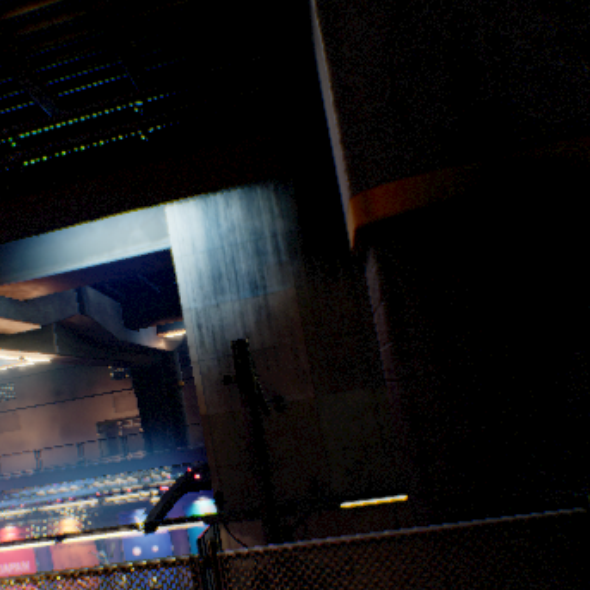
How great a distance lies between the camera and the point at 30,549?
25868 millimetres

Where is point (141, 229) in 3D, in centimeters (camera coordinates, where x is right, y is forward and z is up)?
(-448, 1584, 180)

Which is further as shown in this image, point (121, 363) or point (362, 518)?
point (121, 363)

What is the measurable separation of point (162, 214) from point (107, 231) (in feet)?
5.64

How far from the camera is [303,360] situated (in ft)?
49.0

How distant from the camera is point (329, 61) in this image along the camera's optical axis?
6.05 meters

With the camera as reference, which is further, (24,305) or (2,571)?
(2,571)

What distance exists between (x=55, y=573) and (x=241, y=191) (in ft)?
42.9

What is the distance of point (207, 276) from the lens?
50.7 feet

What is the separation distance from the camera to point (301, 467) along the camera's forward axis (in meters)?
14.5

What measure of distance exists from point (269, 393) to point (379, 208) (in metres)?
9.96

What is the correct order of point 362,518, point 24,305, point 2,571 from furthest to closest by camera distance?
point 2,571, point 24,305, point 362,518

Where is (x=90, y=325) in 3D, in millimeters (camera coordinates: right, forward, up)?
(-9219, 23683, -1443)

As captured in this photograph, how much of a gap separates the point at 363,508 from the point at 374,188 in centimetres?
1087

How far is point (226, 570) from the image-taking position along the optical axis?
3.61 meters

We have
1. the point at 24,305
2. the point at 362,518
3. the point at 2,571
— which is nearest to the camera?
the point at 362,518

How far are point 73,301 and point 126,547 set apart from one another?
1322 centimetres

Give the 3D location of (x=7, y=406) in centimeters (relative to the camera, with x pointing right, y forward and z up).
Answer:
(-2737, 4826, -1063)

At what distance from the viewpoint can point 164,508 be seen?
559 inches

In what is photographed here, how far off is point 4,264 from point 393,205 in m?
14.2

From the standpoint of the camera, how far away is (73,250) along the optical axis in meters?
15.9

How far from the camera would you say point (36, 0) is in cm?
847
